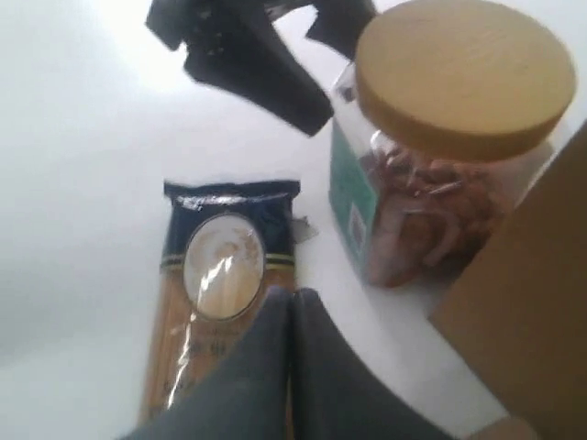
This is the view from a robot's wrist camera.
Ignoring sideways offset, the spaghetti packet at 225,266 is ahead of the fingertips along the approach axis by 15.2 centimetres.
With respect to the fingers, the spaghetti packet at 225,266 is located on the left.
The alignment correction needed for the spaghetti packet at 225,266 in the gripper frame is 4.0 centimetres left and 6.6 centimetres down.
